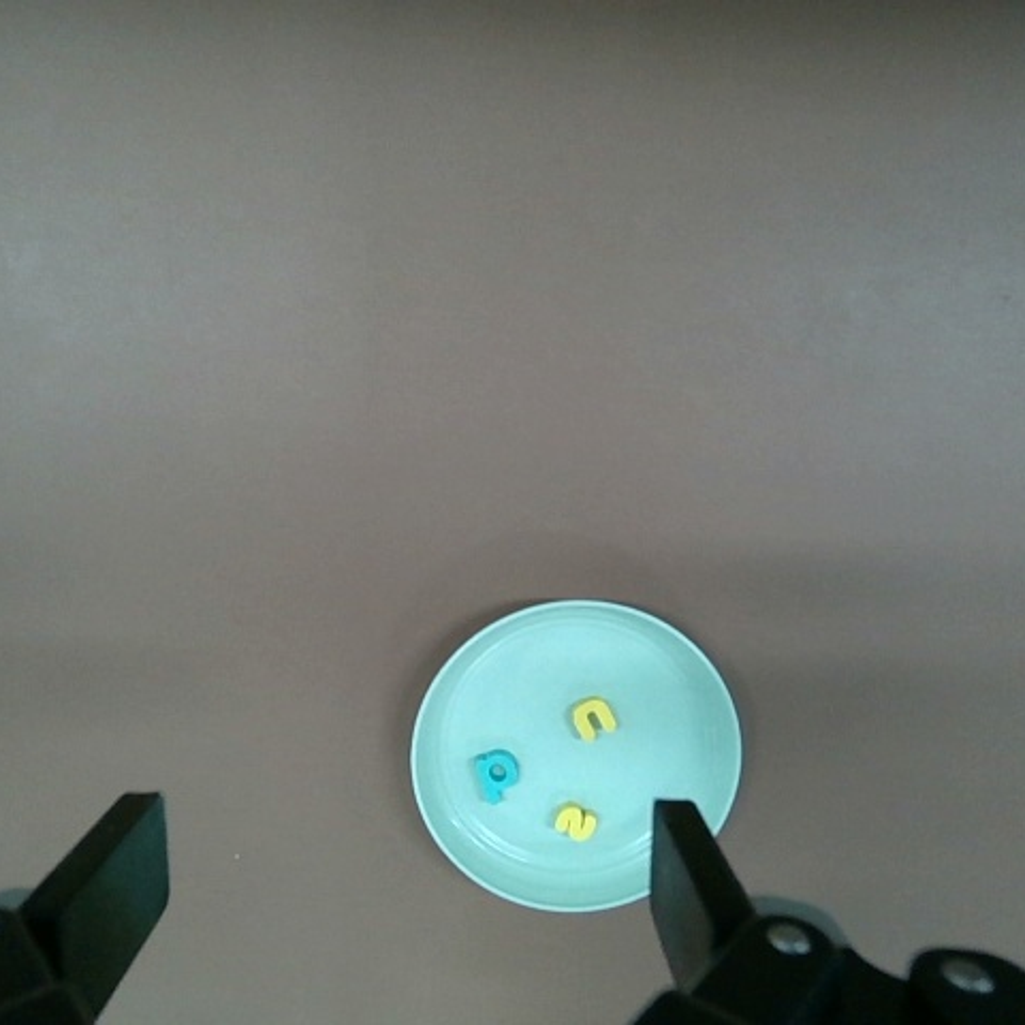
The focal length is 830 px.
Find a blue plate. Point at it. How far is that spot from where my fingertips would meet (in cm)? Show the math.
Where the fingertips would meet: at (416, 816), depth ≈ 16.4 cm
Blue plate: at (500, 759), depth ≈ 50.8 cm
Forward = object depth − fingertip depth = 50.8 − 16.4 = 34.4 cm
Right of the fingertips ≈ 2.9 cm
Down from the fingertips ≈ 9.0 cm
Straight-line distance = √(forward² + right² + down²) = √(34.4² + 2.9² + 9.0²) = 35.7 cm
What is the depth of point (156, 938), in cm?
53.8
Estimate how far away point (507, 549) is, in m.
0.499
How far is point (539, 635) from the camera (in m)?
0.499
